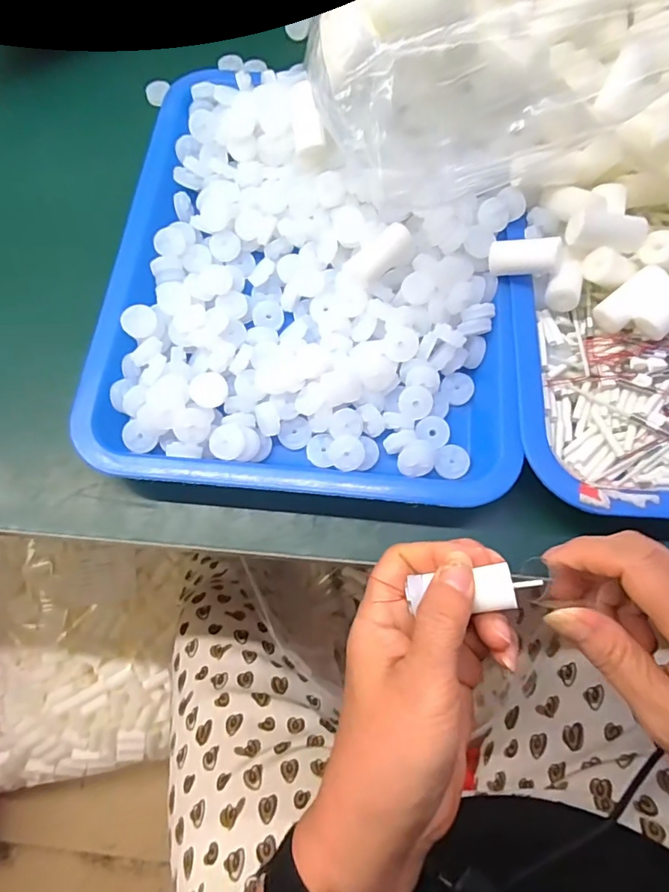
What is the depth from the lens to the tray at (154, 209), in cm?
33.7
